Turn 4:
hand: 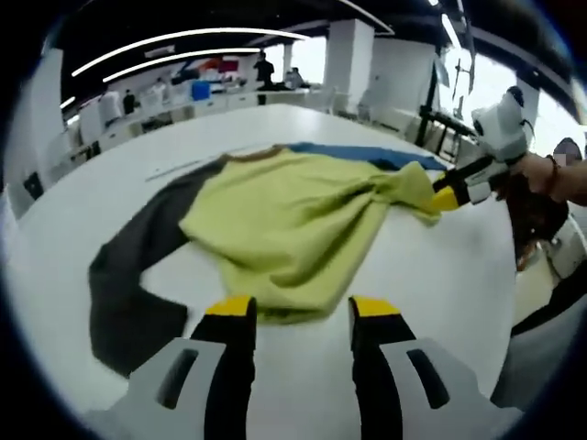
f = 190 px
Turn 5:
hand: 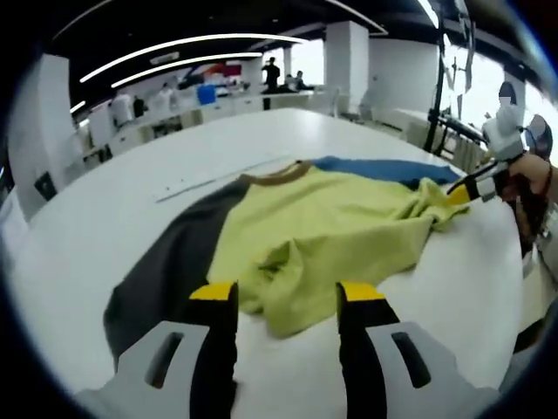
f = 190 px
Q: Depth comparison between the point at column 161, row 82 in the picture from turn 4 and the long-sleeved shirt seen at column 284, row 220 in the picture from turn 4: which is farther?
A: the point at column 161, row 82 in the picture from turn 4
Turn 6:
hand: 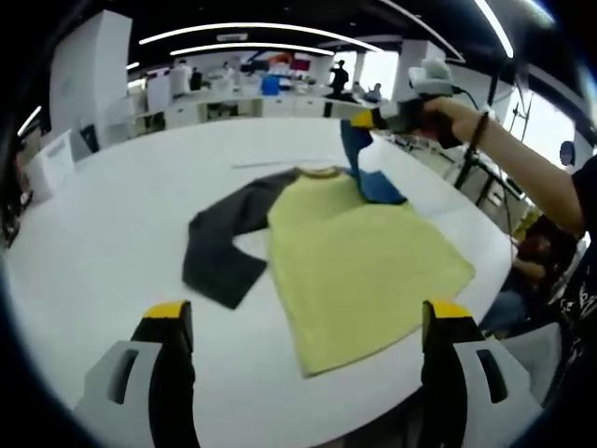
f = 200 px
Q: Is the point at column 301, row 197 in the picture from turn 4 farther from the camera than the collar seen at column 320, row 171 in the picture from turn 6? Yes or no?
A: no
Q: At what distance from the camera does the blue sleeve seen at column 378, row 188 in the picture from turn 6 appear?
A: 47.2 cm
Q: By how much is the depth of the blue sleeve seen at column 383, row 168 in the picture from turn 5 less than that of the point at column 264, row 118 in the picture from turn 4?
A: 30.6 cm
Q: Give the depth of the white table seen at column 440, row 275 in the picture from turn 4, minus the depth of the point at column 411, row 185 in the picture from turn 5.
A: -11.8 cm
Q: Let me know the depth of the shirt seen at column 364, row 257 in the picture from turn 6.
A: 29.8 cm
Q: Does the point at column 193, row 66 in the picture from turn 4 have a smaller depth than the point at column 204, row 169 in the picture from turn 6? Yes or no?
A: no
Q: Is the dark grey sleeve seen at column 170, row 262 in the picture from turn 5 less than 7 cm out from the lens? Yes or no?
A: no
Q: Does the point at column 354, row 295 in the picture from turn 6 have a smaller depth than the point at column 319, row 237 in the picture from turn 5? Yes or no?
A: no
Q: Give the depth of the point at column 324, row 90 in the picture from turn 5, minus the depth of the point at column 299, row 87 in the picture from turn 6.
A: -229.0 cm
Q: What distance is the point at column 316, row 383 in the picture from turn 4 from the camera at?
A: 9.3 cm
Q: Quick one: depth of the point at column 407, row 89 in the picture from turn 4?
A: 315.8 cm
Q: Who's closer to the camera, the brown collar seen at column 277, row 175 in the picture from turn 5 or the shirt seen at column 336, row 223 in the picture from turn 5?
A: the shirt
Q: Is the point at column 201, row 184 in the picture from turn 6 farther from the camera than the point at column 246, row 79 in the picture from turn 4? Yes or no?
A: no
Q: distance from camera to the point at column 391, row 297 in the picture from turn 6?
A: 24.5 cm
